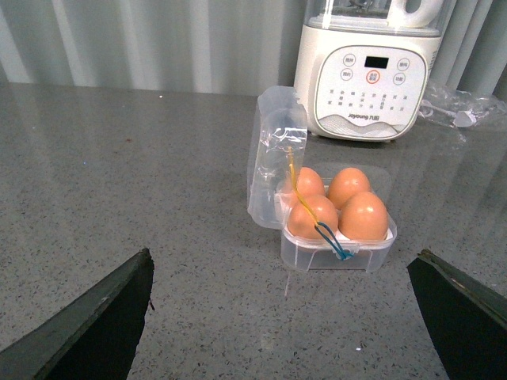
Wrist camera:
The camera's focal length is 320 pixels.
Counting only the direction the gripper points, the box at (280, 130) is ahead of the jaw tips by 14.5 centimeters.
